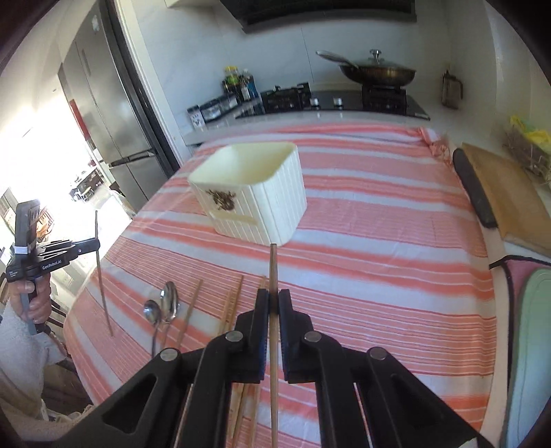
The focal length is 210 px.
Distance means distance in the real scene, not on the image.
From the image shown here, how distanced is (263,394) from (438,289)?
0.261 meters

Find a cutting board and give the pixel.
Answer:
(509, 196)

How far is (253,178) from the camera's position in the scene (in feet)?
1.220

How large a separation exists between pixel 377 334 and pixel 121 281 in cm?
48.5

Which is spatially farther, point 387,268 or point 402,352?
point 387,268

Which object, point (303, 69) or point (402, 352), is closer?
point (402, 352)

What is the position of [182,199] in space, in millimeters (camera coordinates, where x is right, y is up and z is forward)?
(-235, 103, 514)

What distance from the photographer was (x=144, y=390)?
45mm

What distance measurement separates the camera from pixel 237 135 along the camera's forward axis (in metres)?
0.692

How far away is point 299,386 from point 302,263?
0.567ft

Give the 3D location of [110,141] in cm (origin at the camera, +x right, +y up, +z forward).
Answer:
(-103.8, 61.9, 95.5)

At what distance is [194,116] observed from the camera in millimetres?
781

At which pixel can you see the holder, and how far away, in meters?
(251, 193), 0.258 meters

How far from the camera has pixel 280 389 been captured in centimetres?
19.6

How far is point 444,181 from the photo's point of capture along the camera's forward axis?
339mm

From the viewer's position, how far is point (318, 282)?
27.9 cm

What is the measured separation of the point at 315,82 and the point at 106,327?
4.330ft

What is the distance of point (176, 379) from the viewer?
2.11 inches

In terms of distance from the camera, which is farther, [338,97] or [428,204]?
[338,97]
